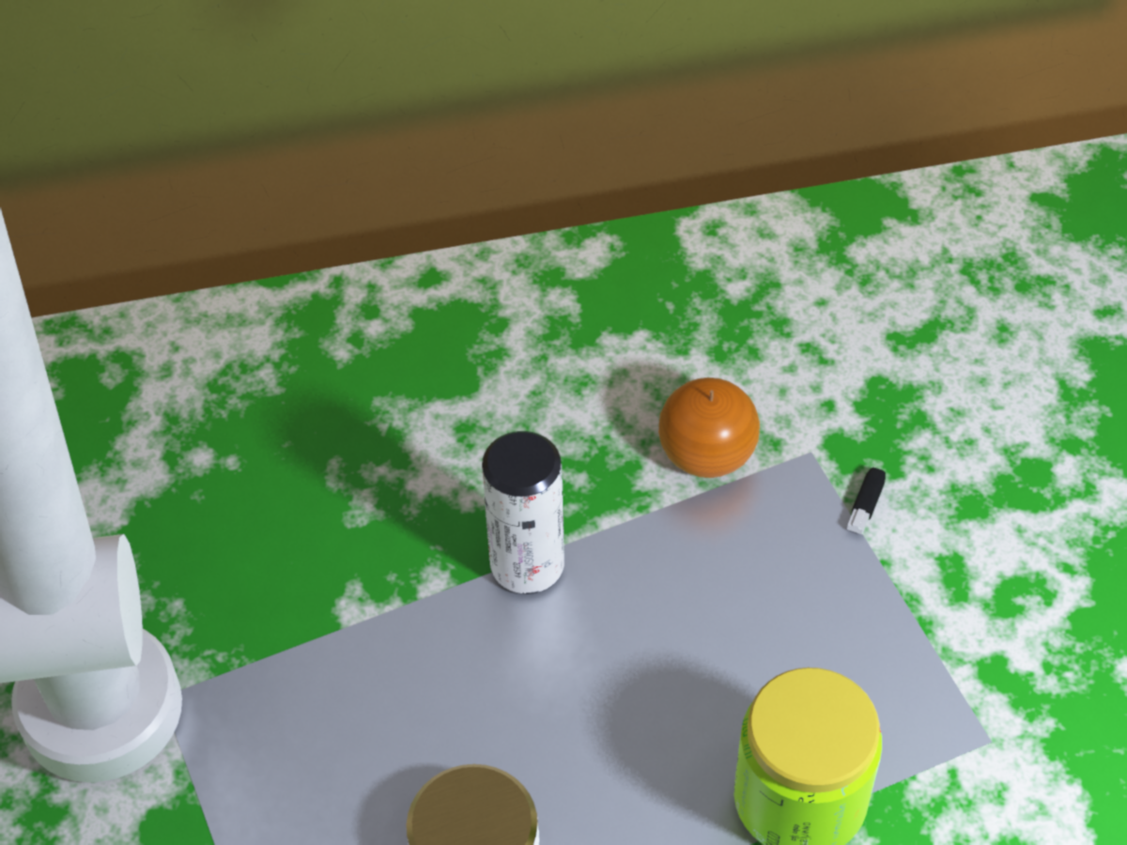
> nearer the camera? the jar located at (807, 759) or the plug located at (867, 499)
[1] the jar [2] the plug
[1] the jar
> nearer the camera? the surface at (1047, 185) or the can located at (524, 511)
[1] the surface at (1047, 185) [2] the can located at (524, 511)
[2] the can located at (524, 511)
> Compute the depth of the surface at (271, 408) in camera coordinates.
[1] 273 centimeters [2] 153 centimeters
[2] 153 centimeters
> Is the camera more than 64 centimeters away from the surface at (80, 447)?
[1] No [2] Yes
[2] Yes
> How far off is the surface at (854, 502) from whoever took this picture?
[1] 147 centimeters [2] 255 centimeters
[1] 147 centimeters
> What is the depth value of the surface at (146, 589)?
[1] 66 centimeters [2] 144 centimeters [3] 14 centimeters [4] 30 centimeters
[2] 144 centimeters
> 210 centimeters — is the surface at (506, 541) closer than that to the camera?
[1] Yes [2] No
[1] Yes
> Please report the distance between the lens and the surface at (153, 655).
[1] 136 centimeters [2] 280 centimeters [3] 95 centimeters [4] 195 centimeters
[1] 136 centimeters
